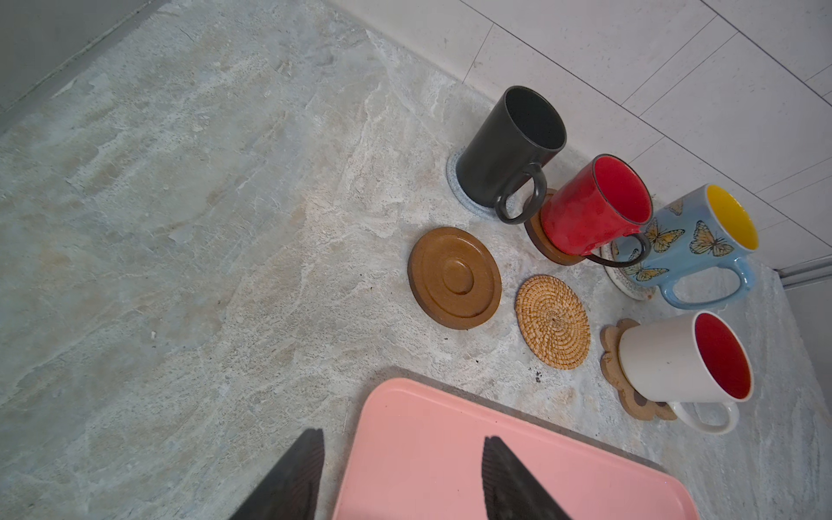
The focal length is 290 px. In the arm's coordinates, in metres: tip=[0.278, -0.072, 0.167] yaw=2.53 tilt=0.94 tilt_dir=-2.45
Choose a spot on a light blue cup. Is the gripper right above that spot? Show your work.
Light blue cup: pixel (700, 232)
Where the gripper would land: (328, 430)
Offset right in the picture ≈ 0.383 m
Offset up in the picture ≈ 0.185 m
Picture right, in the arm's axes = (cos(yaw), sin(yaw)) = (cos(2.53), sin(2.53)) = (-0.819, 0.574)
Picture up, in the arm's axes = (-sin(yaw), cos(yaw)) = (-0.574, -0.819)
Move = offset right * picture right + offset up * picture up = 0.383 * (-0.819, 0.574) + 0.185 * (-0.574, -0.819) = (-0.420, 0.068) m
New position = tip + move = (0.278, -0.072) + (-0.420, 0.068) = (-0.142, -0.004) m
Length of the move = sqrt((-0.420)^2 + 0.068^2) = 0.425 m
Lined up (within 0.02 m)? 0.425 >= 0.02, so no
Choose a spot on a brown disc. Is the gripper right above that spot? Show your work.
Brown disc: pixel (452, 266)
Where the gripper would land: (328, 430)
Offset right in the picture ≈ 0.119 m
Offset up in the picture ≈ 0.151 m
Picture right, in the arm's axes = (cos(yaw), sin(yaw)) = (cos(2.53), sin(2.53)) = (-0.819, 0.574)
Picture up, in the arm's axes = (-sin(yaw), cos(yaw)) = (-0.574, -0.819)
Move = offset right * picture right + offset up * picture up = 0.119 * (-0.819, 0.574) + 0.151 * (-0.574, -0.819) = (-0.184, -0.055) m
New position = tip + move = (0.278, -0.072) + (-0.184, -0.055) = (0.094, -0.127) m
Length of the move = sqrt((-0.184)^2 + (-0.055)^2) = 0.192 m
Lined up (within 0.02 m)? 0.192 >= 0.02, so no
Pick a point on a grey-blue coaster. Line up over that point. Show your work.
Grey-blue coaster: pixel (483, 212)
Where the gripper would land: (328, 430)
Offset right in the picture ≈ 0.172 m
Offset up in the picture ≈ 0.232 m
Picture right, in the arm's axes = (cos(yaw), sin(yaw)) = (cos(2.53), sin(2.53)) = (-0.819, 0.574)
Picture up, in the arm's axes = (-sin(yaw), cos(yaw)) = (-0.574, -0.819)
Move = offset right * picture right + offset up * picture up = 0.172 * (-0.819, 0.574) + 0.232 * (-0.574, -0.819) = (-0.274, -0.091) m
New position = tip + move = (0.278, -0.072) + (-0.274, -0.091) = (0.004, -0.163) m
Length of the move = sqrt((-0.274)^2 + (-0.091)^2) = 0.289 m
Lined up already (within 0.02 m)? 0.289 >= 0.02, so no
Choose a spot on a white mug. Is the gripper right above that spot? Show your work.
White mug: pixel (683, 356)
Where the gripper would land: (328, 430)
Offset right in the picture ≈ 0.338 m
Offset up in the picture ≈ 0.058 m
Picture right, in the arm's axes = (cos(yaw), sin(yaw)) = (cos(2.53), sin(2.53)) = (-0.819, 0.574)
Picture up, in the arm's axes = (-sin(yaw), cos(yaw)) = (-0.574, -0.819)
Move = offset right * picture right + offset up * picture up = 0.338 * (-0.819, 0.574) + 0.058 * (-0.574, -0.819) = (-0.310, 0.147) m
New position = tip + move = (0.278, -0.072) + (-0.310, 0.147) = (-0.032, 0.075) m
Length of the move = sqrt((-0.310)^2 + 0.147^2) = 0.343 m
Lined up (within 0.02 m)? 0.343 >= 0.02, so no
